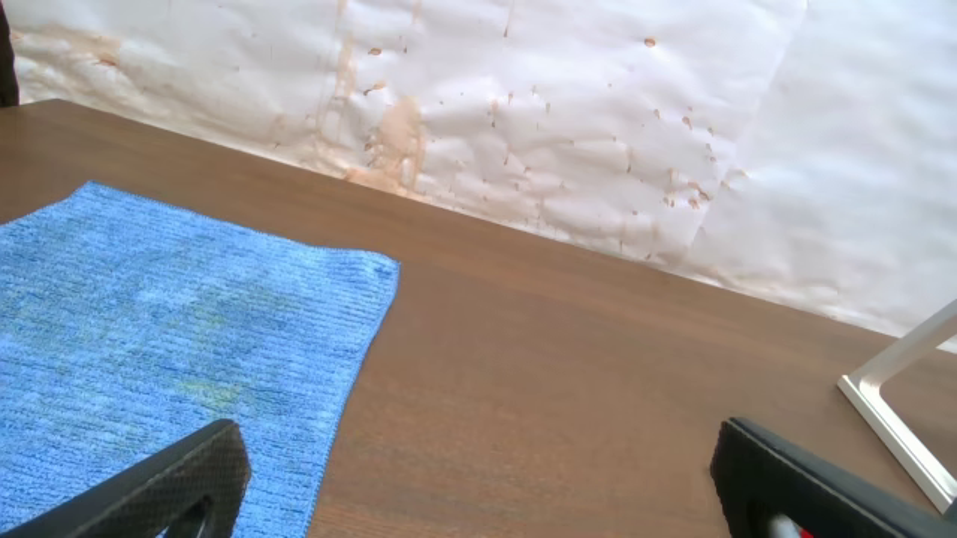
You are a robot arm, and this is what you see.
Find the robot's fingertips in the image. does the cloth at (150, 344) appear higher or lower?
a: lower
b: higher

b

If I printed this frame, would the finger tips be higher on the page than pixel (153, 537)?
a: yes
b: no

a

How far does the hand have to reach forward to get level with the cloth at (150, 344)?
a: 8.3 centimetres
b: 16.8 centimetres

b

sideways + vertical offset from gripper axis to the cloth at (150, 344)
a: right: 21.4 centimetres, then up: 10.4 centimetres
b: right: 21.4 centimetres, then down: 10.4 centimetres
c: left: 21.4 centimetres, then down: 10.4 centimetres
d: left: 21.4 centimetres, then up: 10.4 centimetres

c

